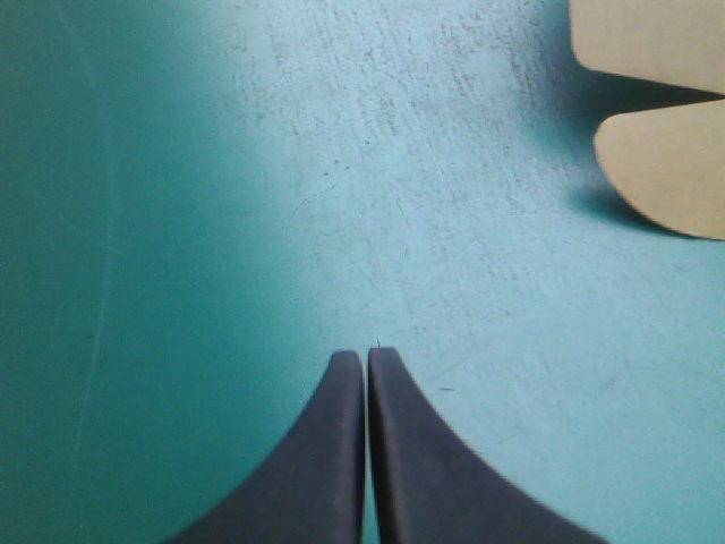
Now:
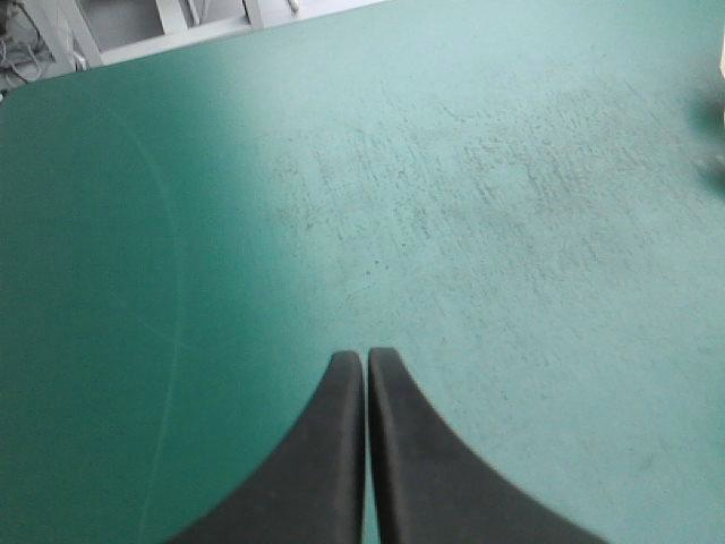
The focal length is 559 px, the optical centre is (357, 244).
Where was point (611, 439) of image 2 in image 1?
[574, 358]
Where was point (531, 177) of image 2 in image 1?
[514, 64]
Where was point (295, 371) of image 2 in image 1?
[243, 283]
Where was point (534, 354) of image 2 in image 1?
[501, 268]
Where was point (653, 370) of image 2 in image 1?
[624, 286]
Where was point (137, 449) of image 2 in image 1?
[69, 365]
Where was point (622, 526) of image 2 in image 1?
[578, 447]
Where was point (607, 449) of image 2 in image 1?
[570, 369]
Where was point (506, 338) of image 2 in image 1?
[474, 250]
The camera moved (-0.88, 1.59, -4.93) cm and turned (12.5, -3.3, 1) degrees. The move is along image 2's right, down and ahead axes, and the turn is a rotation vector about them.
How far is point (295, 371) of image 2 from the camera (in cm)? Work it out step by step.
Match in image 1: (243, 283)
Lens distortion: small
Without the rotation = (243, 283) rotated by (-12.5, 3.3, -1) degrees = (274, 410)
Shift in y = 410 - 371 = 39 px
Pixels from centre = 410 - 244 = 166 px
Depth = (focal length × move down - pixels from centre × move ahead) / shift = (559 × 1.59 - 166 × (-4.93)) / 39 = (888.81 - (-818.38)) / 39 = 1707.19 / 39 = 43.8 cm
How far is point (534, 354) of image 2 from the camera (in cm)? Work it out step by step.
Match in image 1: (501, 268)
Lens distortion: small
Without the rotation = (501, 268) rotated by (-12.5, 3.3, -1) degrees = (543, 392)
Shift in y = 392 - 354 = 38 px
Pixels from centre = 392 - 244 = 148 px
Depth = (focal length × move down - pixels from centre × move ahead) / shift = (559 × 1.59 - 148 × (-4.93)) / 38 = (888.81 - (-729.64)) / 38 = 1618.45 / 38 = 42.6 cm
